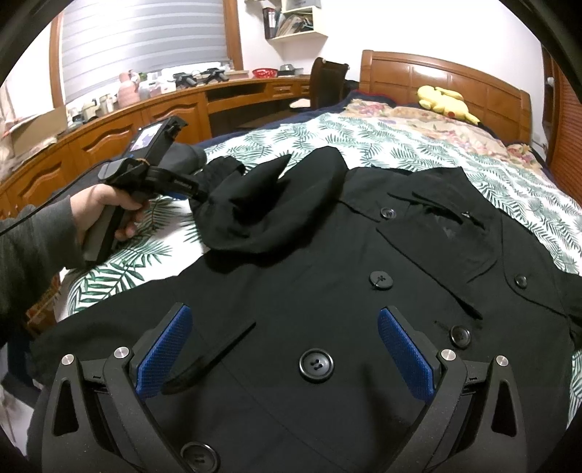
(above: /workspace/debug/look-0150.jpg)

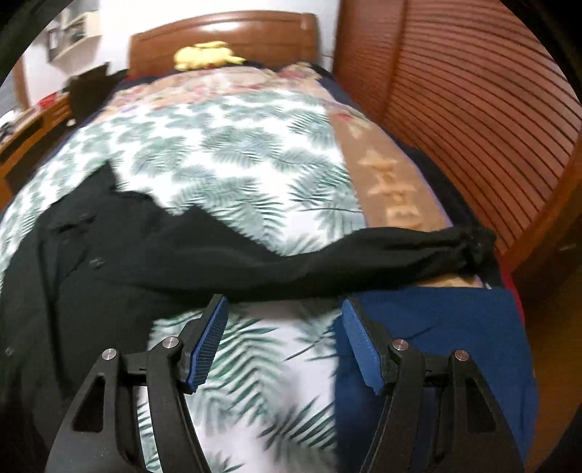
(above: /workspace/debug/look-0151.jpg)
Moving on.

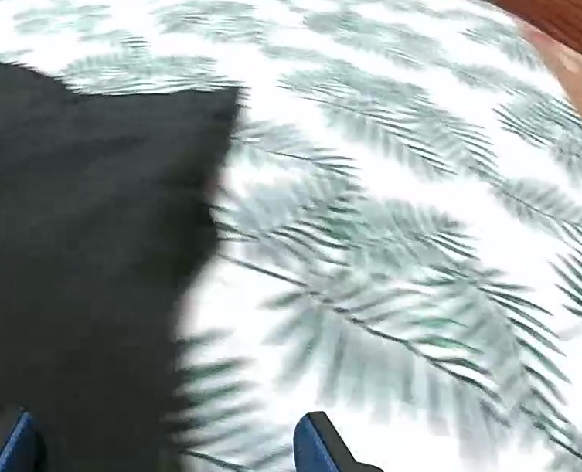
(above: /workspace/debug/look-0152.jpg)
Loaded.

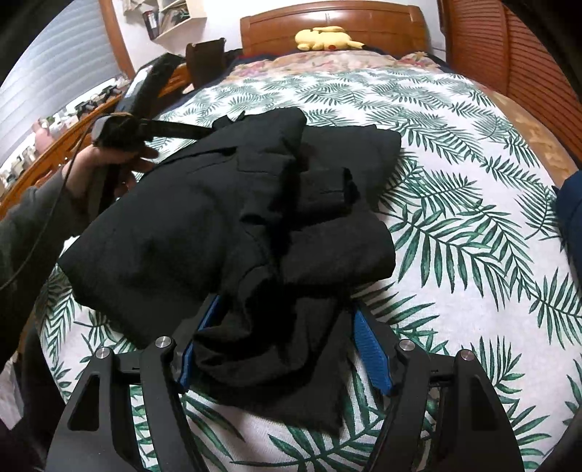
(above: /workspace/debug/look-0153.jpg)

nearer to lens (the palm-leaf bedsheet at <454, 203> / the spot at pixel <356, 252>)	The spot at pixel <356, 252>
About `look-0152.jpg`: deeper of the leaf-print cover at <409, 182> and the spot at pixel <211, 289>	The leaf-print cover at <409, 182>
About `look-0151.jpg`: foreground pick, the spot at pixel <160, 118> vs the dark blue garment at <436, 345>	The dark blue garment at <436, 345>
